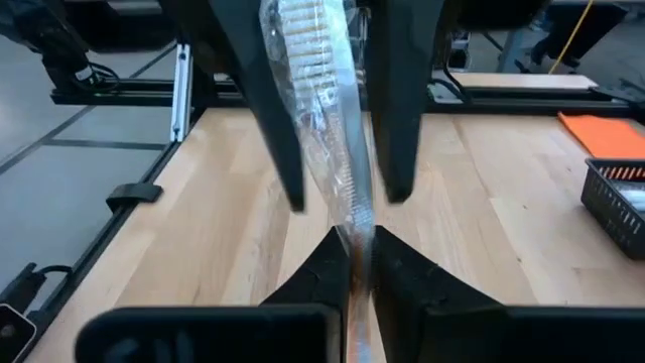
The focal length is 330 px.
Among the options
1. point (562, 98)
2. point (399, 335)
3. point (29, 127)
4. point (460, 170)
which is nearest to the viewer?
point (399, 335)

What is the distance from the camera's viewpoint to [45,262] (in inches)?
12.28

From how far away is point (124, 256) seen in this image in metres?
0.33

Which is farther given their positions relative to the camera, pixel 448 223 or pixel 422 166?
pixel 422 166

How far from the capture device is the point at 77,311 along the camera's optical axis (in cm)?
28.0

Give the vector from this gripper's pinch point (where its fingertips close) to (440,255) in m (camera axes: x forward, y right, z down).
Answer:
(0.216, 0.106, 0.055)

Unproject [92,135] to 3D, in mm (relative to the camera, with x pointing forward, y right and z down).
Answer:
(2019, -1450, -294)

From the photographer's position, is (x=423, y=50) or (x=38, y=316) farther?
(x=38, y=316)

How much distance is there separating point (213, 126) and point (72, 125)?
2.18m

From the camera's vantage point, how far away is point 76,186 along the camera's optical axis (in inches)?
64.94

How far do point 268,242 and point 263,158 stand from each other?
0.495 ft

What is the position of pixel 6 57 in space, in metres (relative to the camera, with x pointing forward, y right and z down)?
(2.961, -2.903, -1.139)

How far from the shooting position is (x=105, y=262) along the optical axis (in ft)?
1.05

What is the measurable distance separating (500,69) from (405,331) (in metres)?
2.64

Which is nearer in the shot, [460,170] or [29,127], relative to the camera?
[460,170]

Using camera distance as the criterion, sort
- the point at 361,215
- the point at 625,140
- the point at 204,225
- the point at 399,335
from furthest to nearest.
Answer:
the point at 625,140 > the point at 204,225 > the point at 361,215 > the point at 399,335

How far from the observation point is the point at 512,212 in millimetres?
371

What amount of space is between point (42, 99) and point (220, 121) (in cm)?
270.8

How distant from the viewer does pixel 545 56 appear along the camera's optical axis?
268.2 centimetres

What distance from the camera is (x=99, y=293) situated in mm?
293

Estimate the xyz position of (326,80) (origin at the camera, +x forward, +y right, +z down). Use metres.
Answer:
(0.083, 0.001, -0.026)

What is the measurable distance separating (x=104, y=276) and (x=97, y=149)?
77.81 inches

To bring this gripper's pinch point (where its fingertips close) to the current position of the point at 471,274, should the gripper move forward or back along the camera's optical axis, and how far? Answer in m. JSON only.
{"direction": "forward", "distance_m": 0.199}

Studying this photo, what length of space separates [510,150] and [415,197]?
18.5cm

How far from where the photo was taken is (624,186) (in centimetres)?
35.1

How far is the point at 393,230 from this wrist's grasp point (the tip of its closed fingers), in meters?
0.25

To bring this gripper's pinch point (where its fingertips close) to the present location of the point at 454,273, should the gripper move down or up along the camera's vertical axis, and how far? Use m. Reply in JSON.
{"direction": "down", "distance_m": 0.068}
